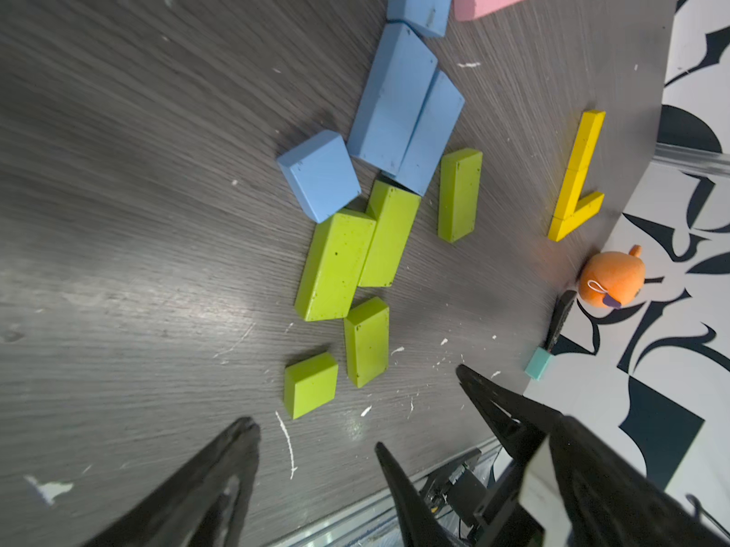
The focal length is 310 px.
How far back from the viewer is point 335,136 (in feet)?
0.47

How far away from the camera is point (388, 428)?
0.32m

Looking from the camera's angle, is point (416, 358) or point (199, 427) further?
point (416, 358)

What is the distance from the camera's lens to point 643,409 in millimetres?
604

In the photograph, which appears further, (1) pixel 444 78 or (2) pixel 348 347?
(2) pixel 348 347

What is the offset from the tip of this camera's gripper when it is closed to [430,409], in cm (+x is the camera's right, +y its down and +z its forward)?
(7.1, 10.8, 27.8)

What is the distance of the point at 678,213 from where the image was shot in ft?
2.05

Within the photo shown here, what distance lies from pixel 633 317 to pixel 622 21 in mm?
608

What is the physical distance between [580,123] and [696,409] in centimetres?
63.5

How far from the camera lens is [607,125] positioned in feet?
1.24

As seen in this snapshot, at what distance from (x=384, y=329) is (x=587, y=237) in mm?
522

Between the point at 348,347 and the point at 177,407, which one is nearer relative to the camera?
the point at 177,407

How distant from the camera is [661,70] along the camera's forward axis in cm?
43.3

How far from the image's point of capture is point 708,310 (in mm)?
563

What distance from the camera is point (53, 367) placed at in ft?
0.42

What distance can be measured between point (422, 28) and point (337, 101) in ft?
0.18

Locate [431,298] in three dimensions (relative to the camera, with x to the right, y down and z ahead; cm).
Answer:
(6.2, 2.1, 27.5)

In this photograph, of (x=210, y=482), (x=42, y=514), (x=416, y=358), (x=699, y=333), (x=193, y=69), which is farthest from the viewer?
(x=699, y=333)

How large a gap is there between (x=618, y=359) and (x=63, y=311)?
886 millimetres

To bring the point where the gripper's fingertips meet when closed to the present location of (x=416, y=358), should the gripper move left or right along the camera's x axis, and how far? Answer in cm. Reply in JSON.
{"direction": "right", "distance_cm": 4.2}

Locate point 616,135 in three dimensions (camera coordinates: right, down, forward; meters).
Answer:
(0.380, -0.196, 0.416)

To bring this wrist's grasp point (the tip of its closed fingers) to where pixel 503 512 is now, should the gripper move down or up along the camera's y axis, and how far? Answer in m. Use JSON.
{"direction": "down", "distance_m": 0.075}

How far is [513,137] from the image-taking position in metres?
0.25

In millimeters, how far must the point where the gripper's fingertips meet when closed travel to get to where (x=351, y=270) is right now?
99

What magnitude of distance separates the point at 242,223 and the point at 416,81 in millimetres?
110

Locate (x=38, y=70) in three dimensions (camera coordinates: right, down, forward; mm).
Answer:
(-92, -54, 96)

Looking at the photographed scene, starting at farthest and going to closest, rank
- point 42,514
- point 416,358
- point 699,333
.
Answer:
point 699,333
point 416,358
point 42,514
